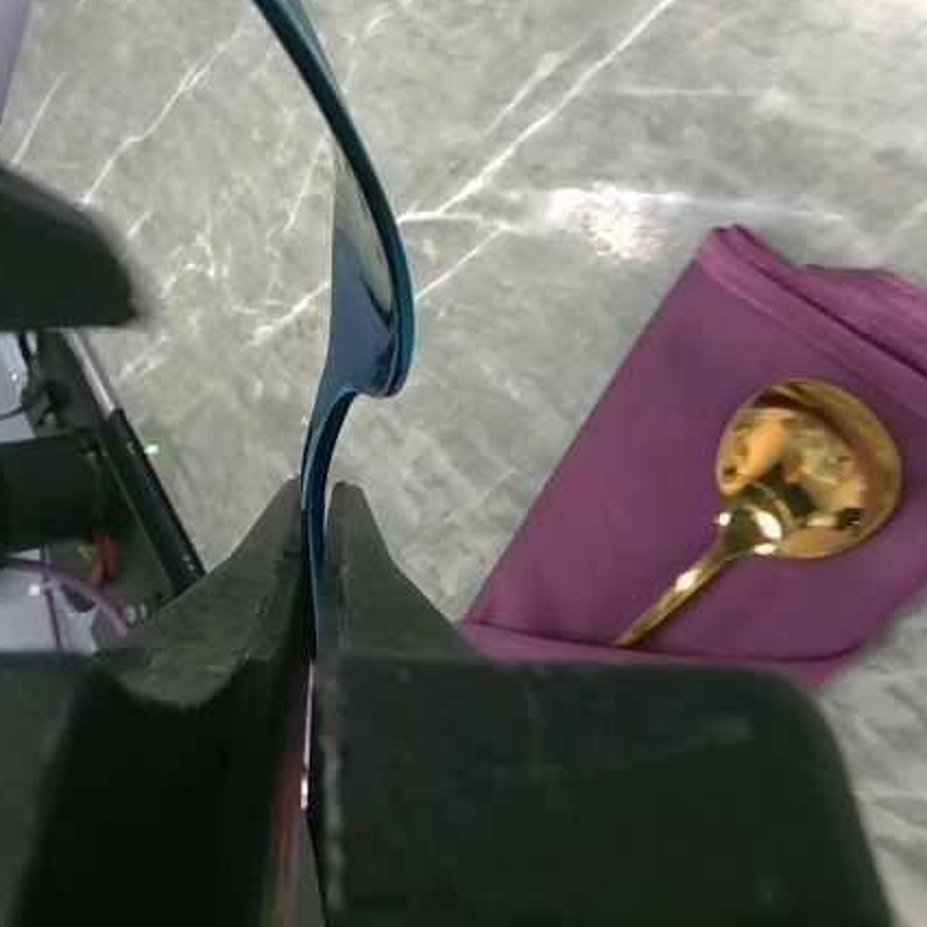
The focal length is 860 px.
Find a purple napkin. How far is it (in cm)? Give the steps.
Location: (751, 321)
Endpoints: (597, 403), (906, 600)
Apparent size = sqrt((906 - 597)**2 + (600 - 403)**2) = 366 px
Actual size ~ 9.0 cm
Depth = focal length * actual size / apparent size = 860 * 9.0 / 366 = 21.1 cm
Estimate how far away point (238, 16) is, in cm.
37.9
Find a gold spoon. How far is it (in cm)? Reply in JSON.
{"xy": [808, 470], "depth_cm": 19.4}
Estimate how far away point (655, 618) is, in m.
0.241
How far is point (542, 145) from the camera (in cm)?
27.0
